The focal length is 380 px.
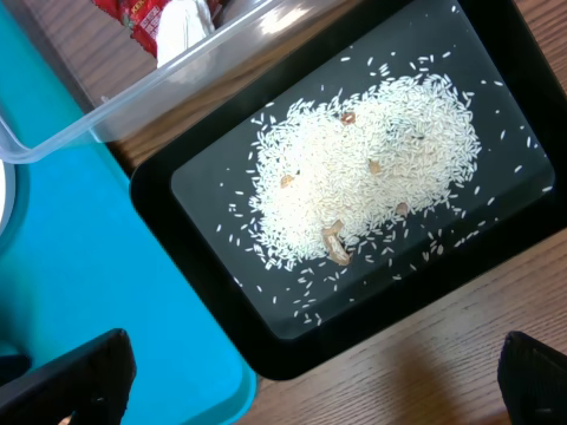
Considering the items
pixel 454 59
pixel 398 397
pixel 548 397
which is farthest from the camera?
pixel 398 397

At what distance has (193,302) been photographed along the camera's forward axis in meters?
0.326

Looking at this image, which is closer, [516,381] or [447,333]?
[516,381]

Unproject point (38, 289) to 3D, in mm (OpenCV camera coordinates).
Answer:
(-210, 67, 347)

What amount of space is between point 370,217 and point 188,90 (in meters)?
0.159

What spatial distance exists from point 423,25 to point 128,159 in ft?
0.797

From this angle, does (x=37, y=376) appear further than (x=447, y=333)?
No

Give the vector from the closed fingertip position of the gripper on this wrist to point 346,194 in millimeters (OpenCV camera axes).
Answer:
(40, -48, 189)

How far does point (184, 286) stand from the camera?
0.324 meters

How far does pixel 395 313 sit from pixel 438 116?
0.146m

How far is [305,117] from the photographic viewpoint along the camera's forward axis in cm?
28.2

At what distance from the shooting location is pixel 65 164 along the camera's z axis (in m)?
0.320

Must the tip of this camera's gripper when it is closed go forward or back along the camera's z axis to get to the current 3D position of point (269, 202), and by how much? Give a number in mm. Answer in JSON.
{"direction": "forward", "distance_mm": 203}

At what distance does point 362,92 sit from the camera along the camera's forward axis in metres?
0.272

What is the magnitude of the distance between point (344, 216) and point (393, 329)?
10.4 centimetres

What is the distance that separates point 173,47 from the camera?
261mm

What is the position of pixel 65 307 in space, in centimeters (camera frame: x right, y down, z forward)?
(-18.7, 8.2, 34.6)

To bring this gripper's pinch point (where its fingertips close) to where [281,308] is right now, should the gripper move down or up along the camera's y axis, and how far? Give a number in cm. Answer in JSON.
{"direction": "down", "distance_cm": 4.4}

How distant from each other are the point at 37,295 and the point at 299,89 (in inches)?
11.23

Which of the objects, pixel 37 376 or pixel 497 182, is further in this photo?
pixel 497 182

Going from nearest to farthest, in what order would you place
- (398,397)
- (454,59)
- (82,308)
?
1. (454,59)
2. (398,397)
3. (82,308)

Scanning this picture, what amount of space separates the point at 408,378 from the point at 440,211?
14.4 centimetres

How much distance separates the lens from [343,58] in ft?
0.886

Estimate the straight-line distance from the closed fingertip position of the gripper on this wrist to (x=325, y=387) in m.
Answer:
0.261

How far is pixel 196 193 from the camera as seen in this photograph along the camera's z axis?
307 millimetres

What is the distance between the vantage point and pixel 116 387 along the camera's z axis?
0.092 m

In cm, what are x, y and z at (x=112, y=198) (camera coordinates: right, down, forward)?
(-13.6, -1.1, 31.9)
